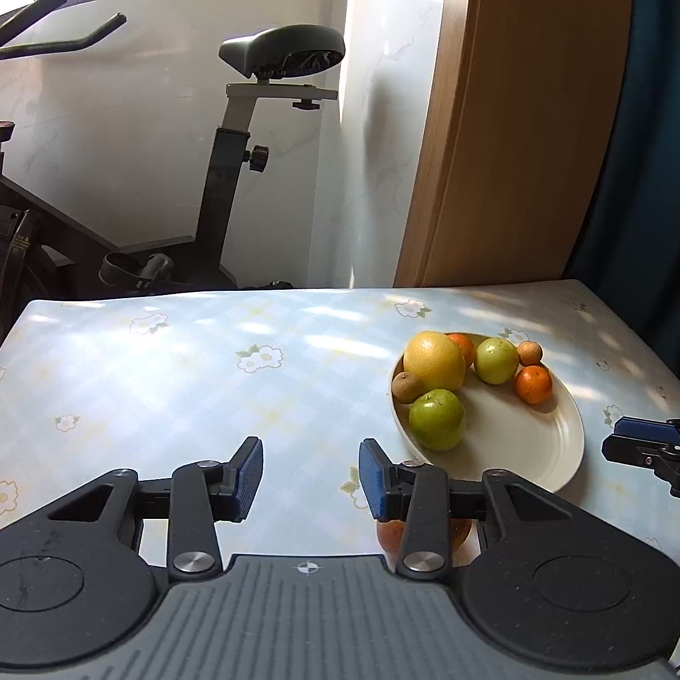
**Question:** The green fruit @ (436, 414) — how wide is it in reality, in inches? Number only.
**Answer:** 1.7

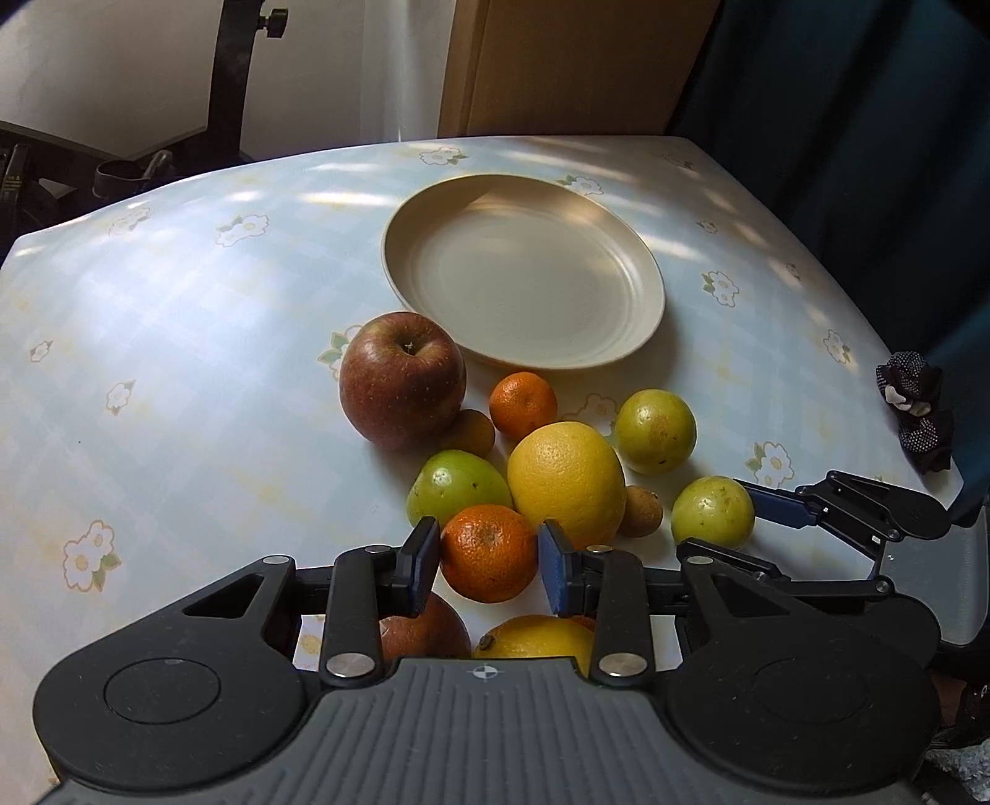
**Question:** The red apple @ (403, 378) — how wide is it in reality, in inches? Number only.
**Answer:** 2.5

